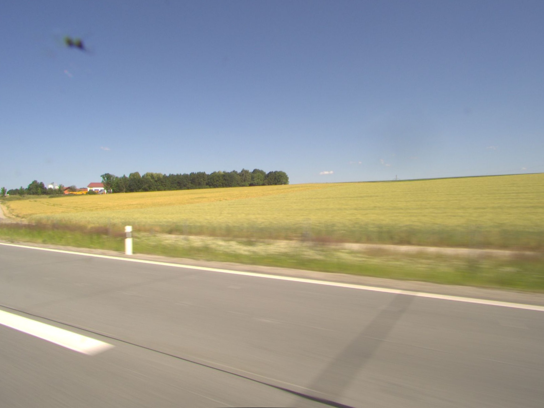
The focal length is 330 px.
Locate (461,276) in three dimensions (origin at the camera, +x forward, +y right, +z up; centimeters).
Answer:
(831, 457, -168)

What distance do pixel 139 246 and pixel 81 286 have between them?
8.13 meters

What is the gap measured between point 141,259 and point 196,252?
2576mm

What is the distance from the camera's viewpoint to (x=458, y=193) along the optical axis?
56.9 m

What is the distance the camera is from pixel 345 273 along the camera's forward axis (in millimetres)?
9205

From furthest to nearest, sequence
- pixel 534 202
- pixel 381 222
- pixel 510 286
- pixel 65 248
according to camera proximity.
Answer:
pixel 534 202, pixel 381 222, pixel 65 248, pixel 510 286

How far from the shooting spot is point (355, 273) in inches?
356

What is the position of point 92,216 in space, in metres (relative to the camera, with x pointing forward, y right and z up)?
(43.83, -24.23, -1.66)

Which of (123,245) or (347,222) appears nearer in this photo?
(123,245)

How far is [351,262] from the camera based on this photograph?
9.75 meters

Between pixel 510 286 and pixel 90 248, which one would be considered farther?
pixel 90 248

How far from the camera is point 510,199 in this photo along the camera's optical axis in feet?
146

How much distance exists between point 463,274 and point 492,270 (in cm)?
99

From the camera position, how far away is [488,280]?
8.24 m

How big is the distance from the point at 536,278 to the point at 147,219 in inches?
1372

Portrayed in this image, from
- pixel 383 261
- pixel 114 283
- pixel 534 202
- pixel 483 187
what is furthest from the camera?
pixel 483 187

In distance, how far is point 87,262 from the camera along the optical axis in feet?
32.5

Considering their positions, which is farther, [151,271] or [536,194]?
[536,194]

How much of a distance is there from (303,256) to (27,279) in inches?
298

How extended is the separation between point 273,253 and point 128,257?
493 centimetres

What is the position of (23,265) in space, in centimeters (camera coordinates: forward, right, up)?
(935, -725, -173)

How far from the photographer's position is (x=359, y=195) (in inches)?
2665

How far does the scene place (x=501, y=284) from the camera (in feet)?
26.0
